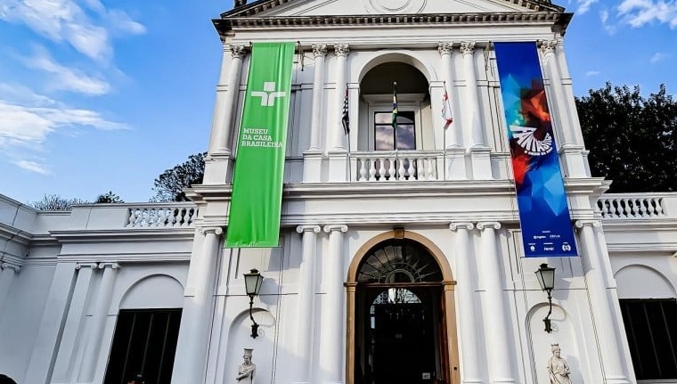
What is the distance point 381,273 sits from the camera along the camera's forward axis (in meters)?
9.17

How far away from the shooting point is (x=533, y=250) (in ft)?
26.4

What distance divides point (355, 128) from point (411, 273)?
156 inches

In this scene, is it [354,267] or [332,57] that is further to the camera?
[332,57]

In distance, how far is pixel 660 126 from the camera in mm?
19008

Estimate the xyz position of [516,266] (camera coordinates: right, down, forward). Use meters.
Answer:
(3.98, 1.67, 8.56)

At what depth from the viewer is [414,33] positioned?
1150 centimetres

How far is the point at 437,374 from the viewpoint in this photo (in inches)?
372

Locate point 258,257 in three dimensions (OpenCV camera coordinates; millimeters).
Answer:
(-1735, 1497, 9320)

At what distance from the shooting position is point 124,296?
12.2m

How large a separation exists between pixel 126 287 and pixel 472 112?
35.3 ft

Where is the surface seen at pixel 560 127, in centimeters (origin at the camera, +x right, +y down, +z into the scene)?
(569, -164, 985)

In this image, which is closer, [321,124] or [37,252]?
[321,124]

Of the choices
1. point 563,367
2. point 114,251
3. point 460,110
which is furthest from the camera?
point 114,251

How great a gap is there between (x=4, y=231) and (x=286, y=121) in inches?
364

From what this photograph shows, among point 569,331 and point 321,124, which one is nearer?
point 569,331

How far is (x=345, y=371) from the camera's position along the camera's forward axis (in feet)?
26.9

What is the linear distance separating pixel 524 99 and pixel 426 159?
287 centimetres

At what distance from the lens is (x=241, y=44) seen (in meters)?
11.8

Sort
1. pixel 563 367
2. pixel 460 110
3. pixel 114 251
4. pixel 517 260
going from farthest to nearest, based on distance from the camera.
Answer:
pixel 114 251, pixel 460 110, pixel 517 260, pixel 563 367

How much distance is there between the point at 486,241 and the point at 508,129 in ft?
9.31

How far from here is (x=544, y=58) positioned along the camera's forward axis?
10755 millimetres

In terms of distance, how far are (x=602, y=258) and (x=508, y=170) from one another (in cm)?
289
